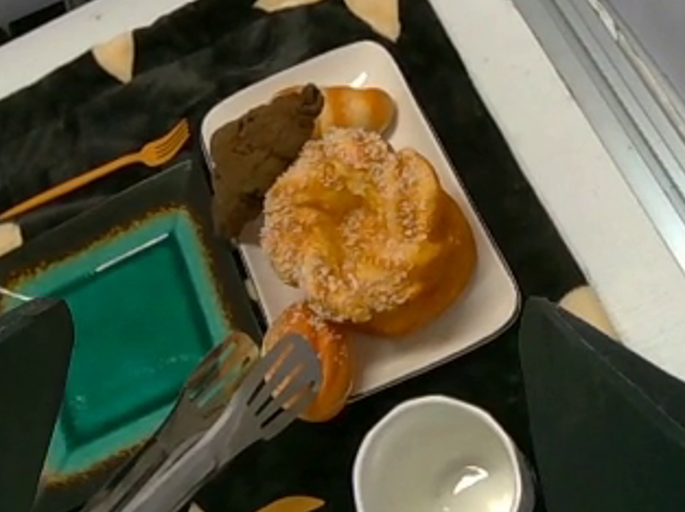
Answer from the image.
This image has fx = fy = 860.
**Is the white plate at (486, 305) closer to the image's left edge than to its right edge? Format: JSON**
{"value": "no"}

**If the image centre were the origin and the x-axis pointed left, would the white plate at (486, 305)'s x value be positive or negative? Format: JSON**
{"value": "negative"}

